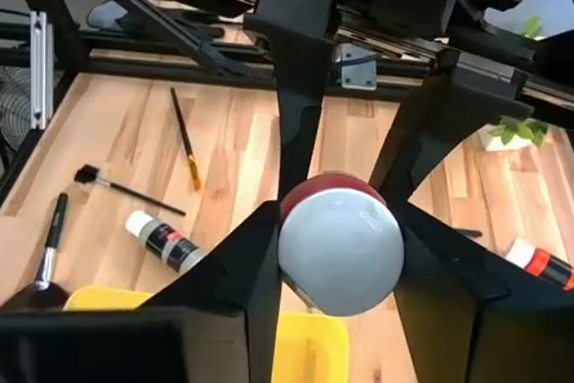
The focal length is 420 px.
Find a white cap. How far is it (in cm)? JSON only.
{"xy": [139, 218], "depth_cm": 46.5}
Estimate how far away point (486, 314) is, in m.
0.062
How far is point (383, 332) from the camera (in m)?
0.432
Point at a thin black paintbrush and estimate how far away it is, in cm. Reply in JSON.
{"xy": [88, 176], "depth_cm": 52.0}
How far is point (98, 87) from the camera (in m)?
0.615
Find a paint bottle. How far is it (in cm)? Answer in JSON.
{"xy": [165, 243], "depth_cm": 44.5}
